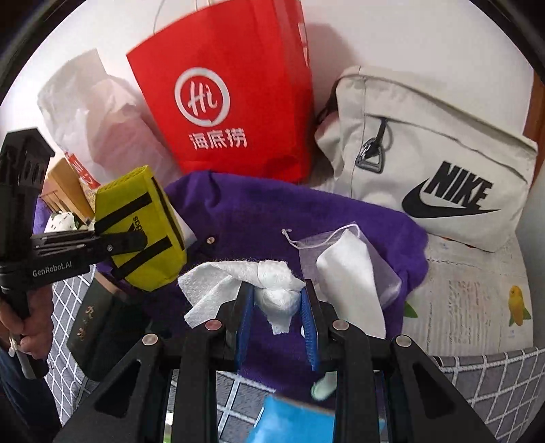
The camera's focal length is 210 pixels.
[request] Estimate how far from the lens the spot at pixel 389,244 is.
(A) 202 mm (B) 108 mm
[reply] (A) 202 mm
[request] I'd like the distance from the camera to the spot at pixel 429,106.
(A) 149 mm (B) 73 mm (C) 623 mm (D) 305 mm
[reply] (A) 149 mm
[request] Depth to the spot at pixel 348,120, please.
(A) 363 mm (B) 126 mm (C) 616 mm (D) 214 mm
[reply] (D) 214 mm
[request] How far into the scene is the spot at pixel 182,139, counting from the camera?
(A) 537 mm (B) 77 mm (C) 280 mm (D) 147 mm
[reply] (C) 280 mm
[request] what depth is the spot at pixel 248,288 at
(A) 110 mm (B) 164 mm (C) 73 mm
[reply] (A) 110 mm
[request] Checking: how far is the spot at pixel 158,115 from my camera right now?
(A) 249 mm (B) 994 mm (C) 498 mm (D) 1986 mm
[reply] (A) 249 mm
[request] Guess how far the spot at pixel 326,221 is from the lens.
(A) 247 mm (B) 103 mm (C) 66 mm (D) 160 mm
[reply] (A) 247 mm
